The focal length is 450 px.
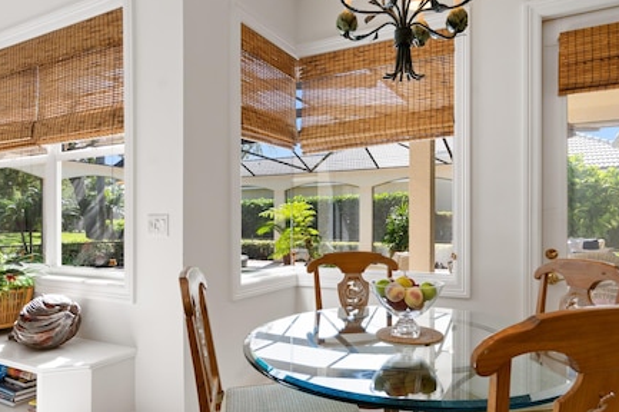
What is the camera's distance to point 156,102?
241 cm

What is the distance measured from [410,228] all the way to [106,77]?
204 centimetres

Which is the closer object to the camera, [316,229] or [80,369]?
[80,369]

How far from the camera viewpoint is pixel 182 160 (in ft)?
7.53

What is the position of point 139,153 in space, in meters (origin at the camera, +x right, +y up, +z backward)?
(-0.91, 0.27, -2.47)

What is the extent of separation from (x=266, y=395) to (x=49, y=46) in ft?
8.42

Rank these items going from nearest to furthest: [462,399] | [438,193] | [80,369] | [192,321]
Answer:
[462,399]
[192,321]
[80,369]
[438,193]

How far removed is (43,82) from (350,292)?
2.40 metres

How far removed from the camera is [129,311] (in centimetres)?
249

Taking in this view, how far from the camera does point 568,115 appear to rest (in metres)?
2.42

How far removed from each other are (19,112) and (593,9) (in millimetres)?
3559

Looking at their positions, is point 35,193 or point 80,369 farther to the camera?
point 35,193

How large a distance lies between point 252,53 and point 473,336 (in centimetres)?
211

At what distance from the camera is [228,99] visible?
2595mm

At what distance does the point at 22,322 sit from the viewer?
243cm

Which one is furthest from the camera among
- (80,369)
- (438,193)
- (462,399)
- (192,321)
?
(438,193)

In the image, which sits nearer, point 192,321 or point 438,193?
point 192,321

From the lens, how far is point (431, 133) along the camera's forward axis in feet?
8.92

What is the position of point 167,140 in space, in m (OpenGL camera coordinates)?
(-0.72, 0.33, -2.35)

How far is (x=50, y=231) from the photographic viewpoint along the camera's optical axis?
3150 mm

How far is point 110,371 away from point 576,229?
2595 millimetres

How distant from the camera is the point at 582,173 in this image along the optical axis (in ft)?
7.84

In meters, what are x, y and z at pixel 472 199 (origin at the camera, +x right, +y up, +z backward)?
(0.95, 0.03, -2.55)
